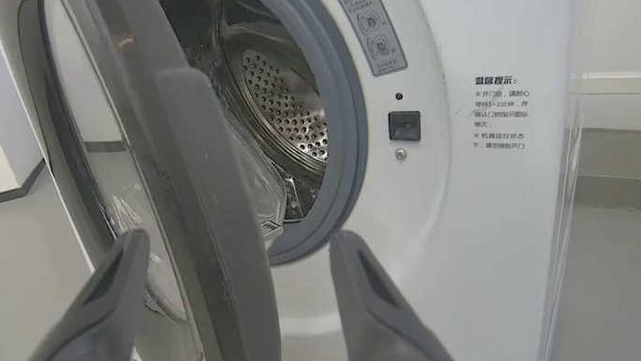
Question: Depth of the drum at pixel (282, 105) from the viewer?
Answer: 72.3 cm

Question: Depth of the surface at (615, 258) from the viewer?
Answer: 88.5 cm

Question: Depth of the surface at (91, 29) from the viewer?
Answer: 14.2 cm

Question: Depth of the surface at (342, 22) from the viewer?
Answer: 31.4 cm

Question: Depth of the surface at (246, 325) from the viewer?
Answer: 17.6 cm

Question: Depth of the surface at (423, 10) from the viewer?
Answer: 27.6 cm

